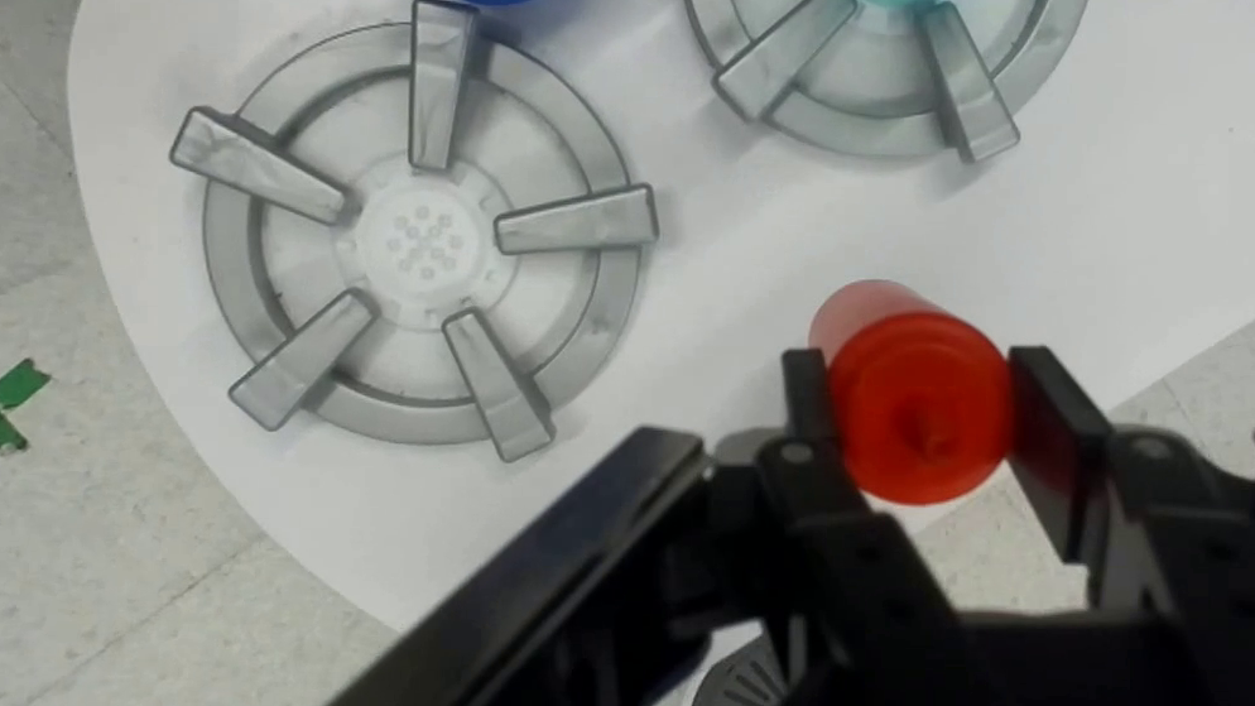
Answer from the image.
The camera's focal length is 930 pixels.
**If the grey toy burner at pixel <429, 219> is tapped gently on its left side as the camera sees it, so it shifts a bit, are the slender red bottle at pixel <918, 368> and the grey toy burner further apart or closer together afterwards?**
closer together

**Using the usual image convention with the origin at the top-left corner, which has a greater row index: the grey toy burner or the slender red bottle at pixel <918, 368>?**
the slender red bottle

**In the image, which direction should the grey toy burner be nudged to increase its distance from the slender red bottle at pixel <918, 368>, right or left?**
left

**If pixel size alone were used to judge real size, would that method overestimate or underestimate the slender red bottle at pixel <918, 368> relative to the grey toy burner?**
overestimate

**Suppose the image is rotated 180 degrees. Which of the slender red bottle at pixel <918, 368> or the grey toy burner would end up nearer the bottom edge?**
the grey toy burner

